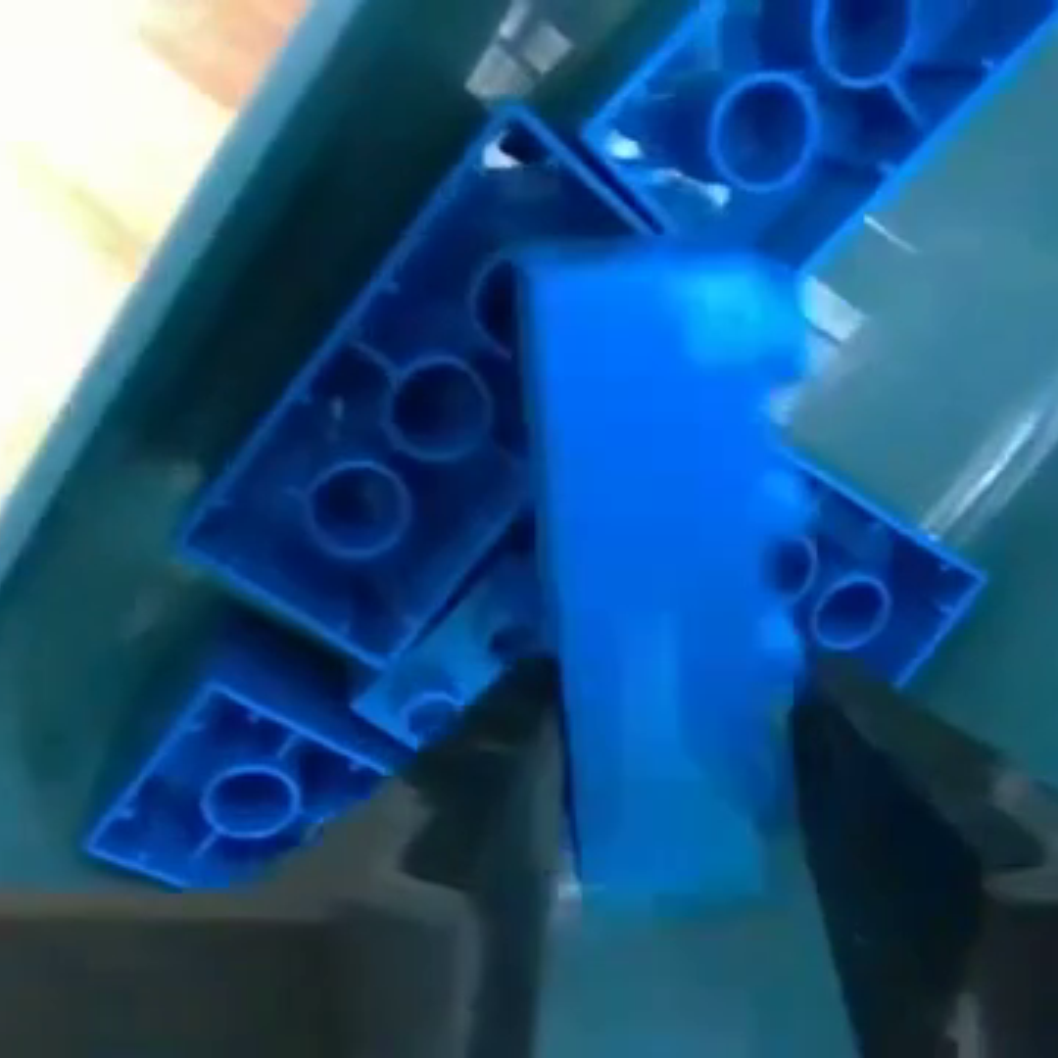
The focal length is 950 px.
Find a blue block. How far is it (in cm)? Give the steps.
Pixel: (360, 509)
Edges: (279, 612), (606, 185)
Size in pixels = √((606 − 279)² + (612 − 185)²) = 538 px
Real size ≈ 6.2 cm
Distance = focal length × real size ÷ size in pixels = 950 × 6.2 ÷ 538 = 10.9 cm
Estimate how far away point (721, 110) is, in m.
0.103
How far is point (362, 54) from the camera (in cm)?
11.8
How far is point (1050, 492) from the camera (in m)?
0.156
